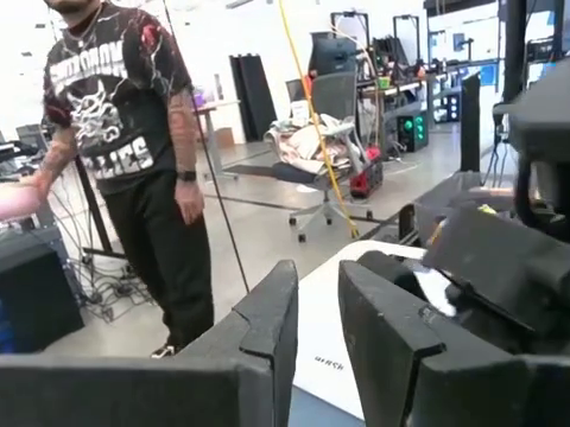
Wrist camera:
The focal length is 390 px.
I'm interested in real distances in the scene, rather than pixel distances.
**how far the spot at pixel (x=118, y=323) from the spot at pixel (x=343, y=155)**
around 1.71 m

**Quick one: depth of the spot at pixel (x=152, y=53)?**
around 1.07 m

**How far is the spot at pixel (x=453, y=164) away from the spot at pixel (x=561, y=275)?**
around 3.90 m

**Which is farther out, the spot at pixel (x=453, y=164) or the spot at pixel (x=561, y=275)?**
the spot at pixel (x=453, y=164)

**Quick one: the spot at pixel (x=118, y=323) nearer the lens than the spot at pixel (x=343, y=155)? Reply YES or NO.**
YES

